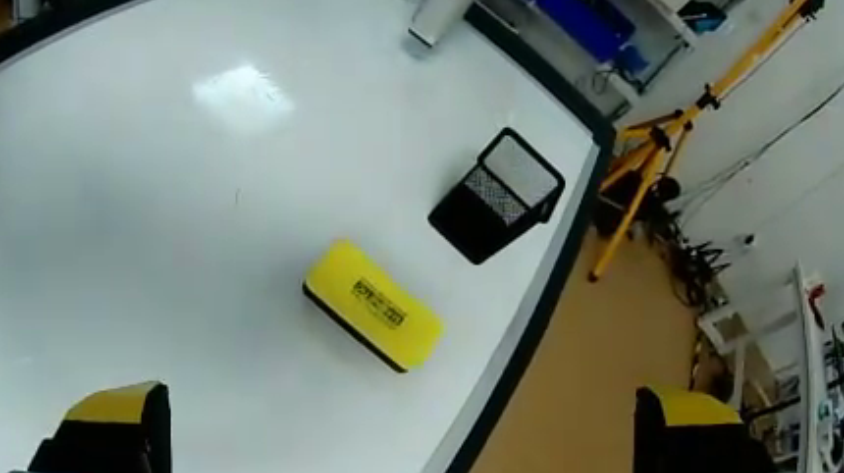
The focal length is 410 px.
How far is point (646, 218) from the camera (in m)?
2.099
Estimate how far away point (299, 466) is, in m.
0.243
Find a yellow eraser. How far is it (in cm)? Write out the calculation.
Location: (373, 307)
Edge pixels: (319, 259), (428, 354)
Span in pixels = sqrt((428 - 319)**2 + (354 - 259)**2) = 145 px
Physical span ~ 11.1 cm
Distance = focal length * physical span / span in pixels = 410 * 11.1 / 145 = 31.4 cm
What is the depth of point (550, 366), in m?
1.362
